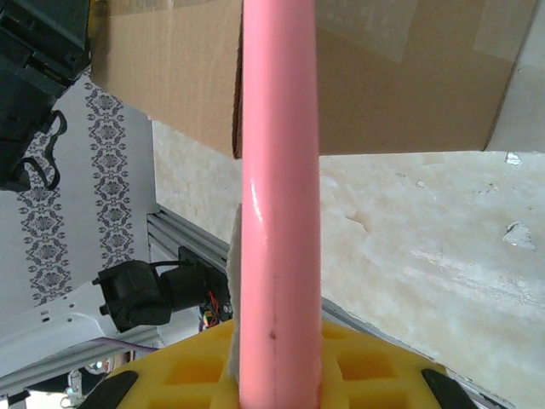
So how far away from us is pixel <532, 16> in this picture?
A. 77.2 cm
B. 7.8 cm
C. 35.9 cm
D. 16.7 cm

D.

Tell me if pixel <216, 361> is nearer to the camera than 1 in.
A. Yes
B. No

B.

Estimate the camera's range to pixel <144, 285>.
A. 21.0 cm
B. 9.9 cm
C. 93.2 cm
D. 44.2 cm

D.

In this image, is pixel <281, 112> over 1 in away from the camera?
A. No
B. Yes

B.

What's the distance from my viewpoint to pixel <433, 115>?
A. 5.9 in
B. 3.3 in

A.

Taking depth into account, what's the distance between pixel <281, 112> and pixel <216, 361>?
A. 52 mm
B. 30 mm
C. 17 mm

A.

